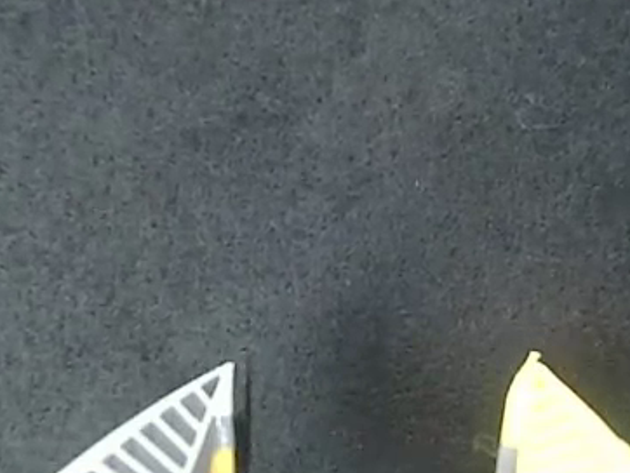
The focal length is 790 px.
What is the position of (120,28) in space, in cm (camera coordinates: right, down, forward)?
(-3.8, -4.0, 15.4)

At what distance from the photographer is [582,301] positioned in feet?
0.505

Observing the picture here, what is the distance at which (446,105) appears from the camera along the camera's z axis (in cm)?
15.3

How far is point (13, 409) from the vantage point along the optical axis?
6.14 inches

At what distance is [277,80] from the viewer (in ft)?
0.505

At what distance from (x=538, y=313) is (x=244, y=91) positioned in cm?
7.1

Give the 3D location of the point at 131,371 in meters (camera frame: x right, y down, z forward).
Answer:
(-0.037, 0.027, 0.155)

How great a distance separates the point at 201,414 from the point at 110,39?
0.079 metres

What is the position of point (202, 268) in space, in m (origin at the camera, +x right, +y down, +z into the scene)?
(-0.022, 0.006, 0.155)

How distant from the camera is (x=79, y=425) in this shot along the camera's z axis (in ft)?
0.511

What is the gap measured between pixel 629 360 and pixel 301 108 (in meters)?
0.079

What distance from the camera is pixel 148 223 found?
0.509ft

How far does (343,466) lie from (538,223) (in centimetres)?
6.1

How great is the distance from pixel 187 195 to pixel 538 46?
0.238 feet

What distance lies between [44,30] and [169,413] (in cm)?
8.5

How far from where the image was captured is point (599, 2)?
0.500 ft

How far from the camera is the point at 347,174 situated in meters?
0.154

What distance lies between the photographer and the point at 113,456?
101 mm
